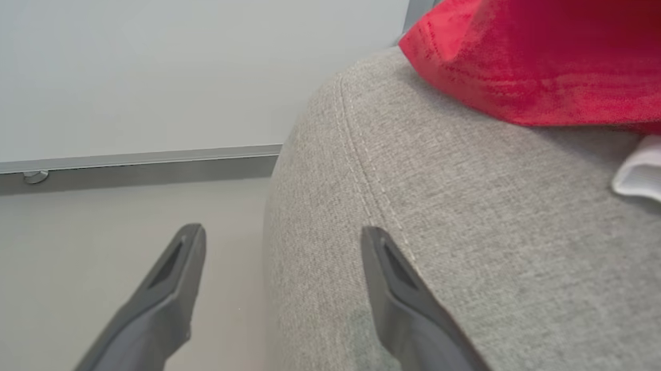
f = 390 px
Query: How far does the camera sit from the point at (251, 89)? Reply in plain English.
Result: Around 0.516 m.
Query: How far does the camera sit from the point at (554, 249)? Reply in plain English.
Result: Around 0.121 m.
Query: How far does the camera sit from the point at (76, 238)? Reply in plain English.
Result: Around 0.509 m.
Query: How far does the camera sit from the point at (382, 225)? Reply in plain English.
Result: Around 0.147 m.
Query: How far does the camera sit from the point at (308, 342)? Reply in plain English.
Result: Around 0.150 m.
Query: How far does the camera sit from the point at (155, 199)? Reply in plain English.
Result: Around 0.580 m.
